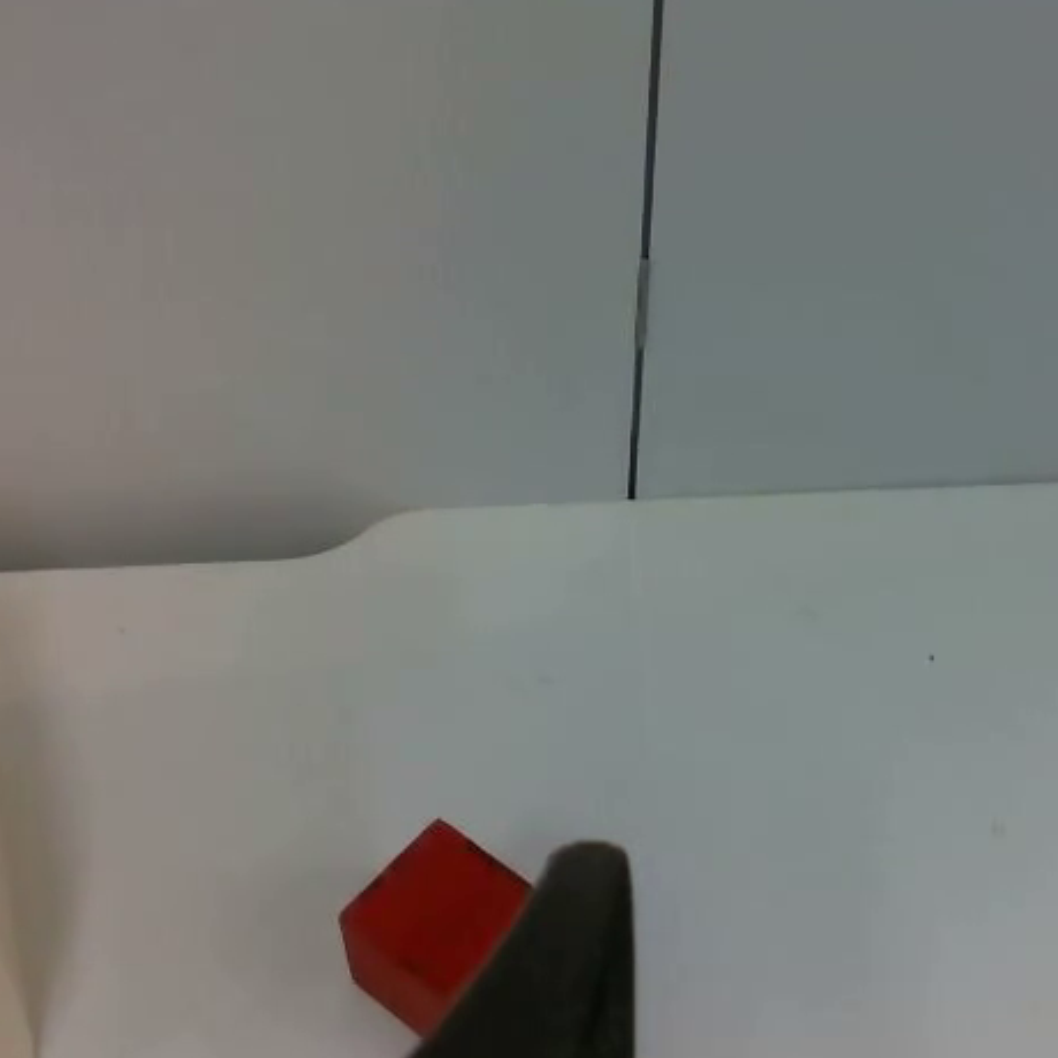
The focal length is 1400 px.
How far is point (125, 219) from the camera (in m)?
0.54
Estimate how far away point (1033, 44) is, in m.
0.54
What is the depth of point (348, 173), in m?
0.54
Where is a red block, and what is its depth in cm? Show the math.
Pixel: (431, 918)
Edges: (370, 995), (479, 849)
Span in pixels = sqrt((479 - 370)^2 + (995 - 849)^2) = 182 px
Real span: about 6.4 cm
Distance = focal length * real span / span in pixels = 1400 * 6.4 / 182 = 49.2 cm
